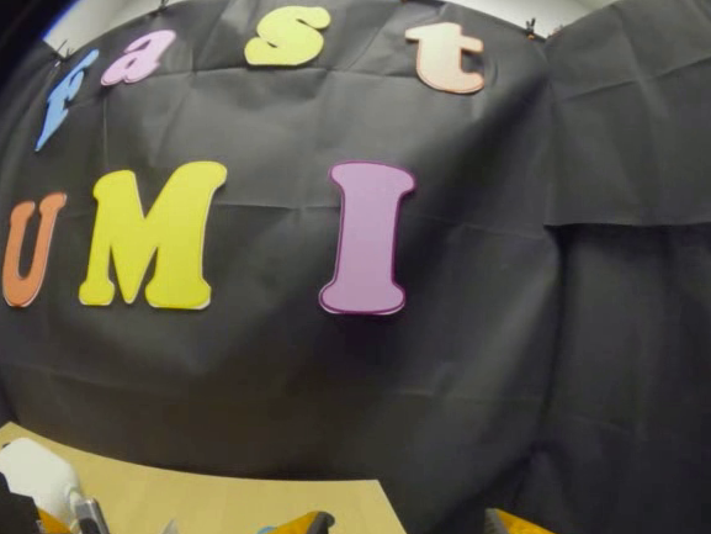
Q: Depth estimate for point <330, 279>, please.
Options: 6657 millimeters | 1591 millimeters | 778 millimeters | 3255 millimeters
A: 778 millimeters
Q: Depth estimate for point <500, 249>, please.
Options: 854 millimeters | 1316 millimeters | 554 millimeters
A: 854 millimeters
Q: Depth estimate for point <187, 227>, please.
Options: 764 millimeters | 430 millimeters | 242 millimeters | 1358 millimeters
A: 764 millimeters
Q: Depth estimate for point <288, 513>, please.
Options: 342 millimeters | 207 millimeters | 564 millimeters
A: 564 millimeters
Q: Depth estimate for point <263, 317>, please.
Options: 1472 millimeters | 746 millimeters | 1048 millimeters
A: 746 millimeters
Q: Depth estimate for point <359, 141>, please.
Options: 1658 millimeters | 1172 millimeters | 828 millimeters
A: 828 millimeters
